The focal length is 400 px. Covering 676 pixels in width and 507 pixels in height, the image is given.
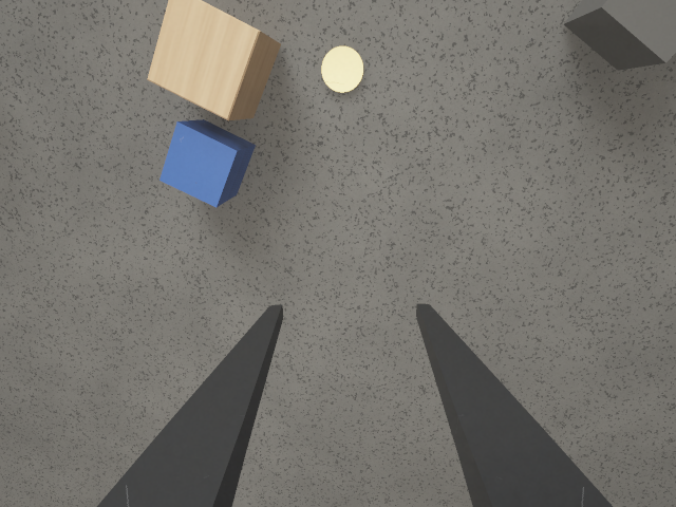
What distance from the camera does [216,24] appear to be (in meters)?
0.145

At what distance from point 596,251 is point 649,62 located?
3.33 inches

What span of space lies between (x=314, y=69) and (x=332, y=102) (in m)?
0.016

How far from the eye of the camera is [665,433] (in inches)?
8.88

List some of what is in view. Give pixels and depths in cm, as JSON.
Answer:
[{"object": "cube", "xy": [206, 162], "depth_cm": 17.0}, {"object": "block", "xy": [212, 59], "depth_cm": 15.0}, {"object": "coin", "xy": [342, 69], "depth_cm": 17.6}]

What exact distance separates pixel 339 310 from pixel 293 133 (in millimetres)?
95

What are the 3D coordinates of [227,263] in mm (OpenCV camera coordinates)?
(-59, 5, 216)

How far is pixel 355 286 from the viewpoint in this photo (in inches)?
8.39

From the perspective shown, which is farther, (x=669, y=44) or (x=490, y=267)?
(x=490, y=267)

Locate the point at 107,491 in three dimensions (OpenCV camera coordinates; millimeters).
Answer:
(-164, 170, 287)

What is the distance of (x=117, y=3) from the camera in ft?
0.582

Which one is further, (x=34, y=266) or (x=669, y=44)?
(x=34, y=266)

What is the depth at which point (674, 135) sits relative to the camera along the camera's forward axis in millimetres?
174

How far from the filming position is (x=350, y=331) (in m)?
0.223

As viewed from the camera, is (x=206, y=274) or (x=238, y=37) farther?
(x=206, y=274)

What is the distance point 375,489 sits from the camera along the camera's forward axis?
0.857 feet

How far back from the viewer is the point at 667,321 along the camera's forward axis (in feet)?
0.666

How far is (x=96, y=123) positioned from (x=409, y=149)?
0.152 meters
